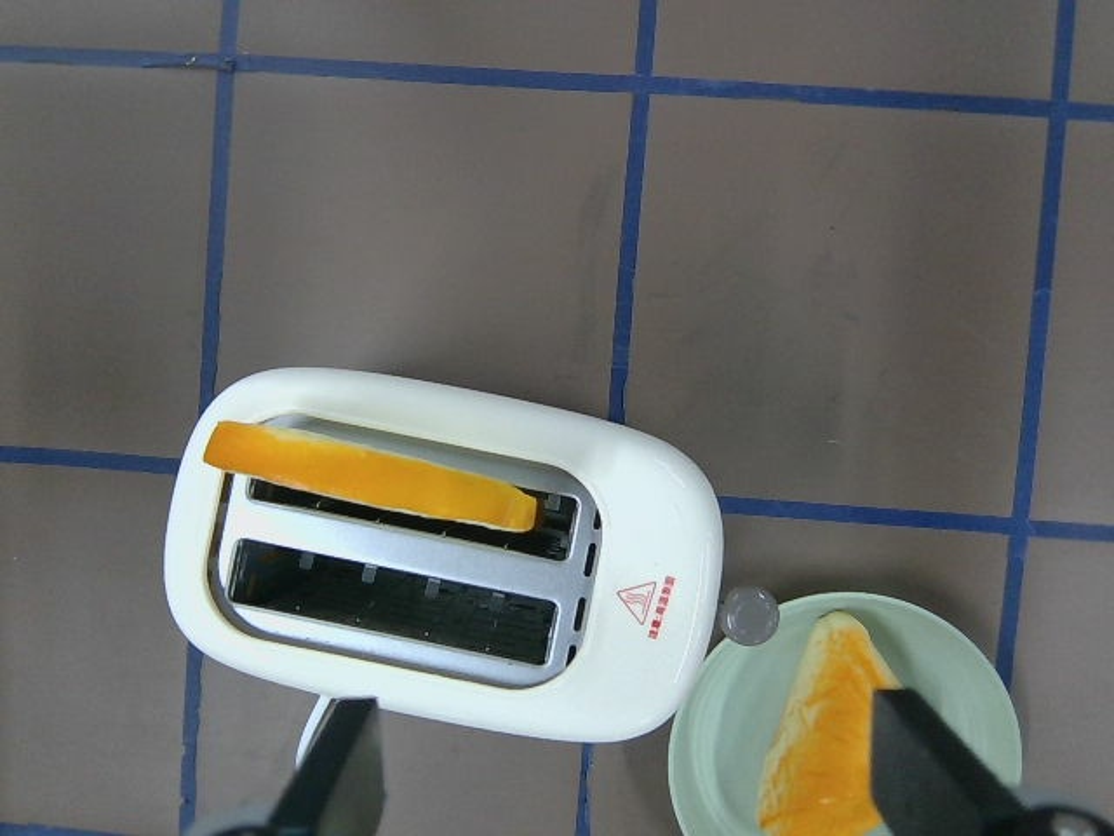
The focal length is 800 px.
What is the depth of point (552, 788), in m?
0.485
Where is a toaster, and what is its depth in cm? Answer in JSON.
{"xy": [566, 627], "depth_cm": 31.6}
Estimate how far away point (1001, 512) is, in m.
0.467
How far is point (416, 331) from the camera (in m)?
0.475
